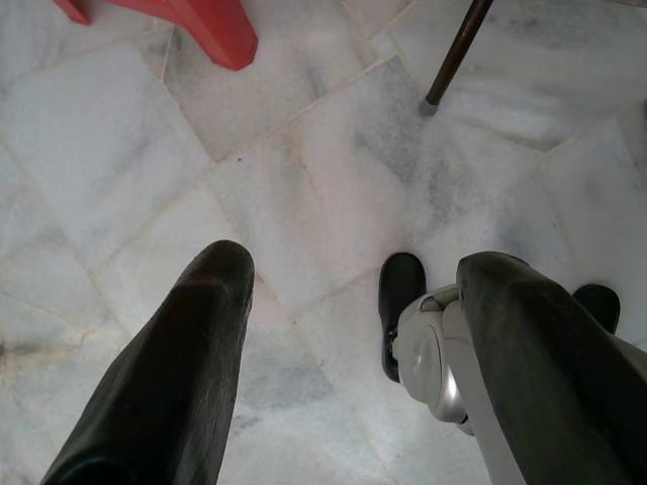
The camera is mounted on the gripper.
Give me the range from the camera to the spot at (93, 312). (Unit: inches) Number only.
27.1

Depth reading at the spot at (99, 267) (inches)? Number only.
27.0

Based on this photo, what's the distance between the spot at (99, 267) and the spot at (296, 374) (inches)? Number only.
14.8

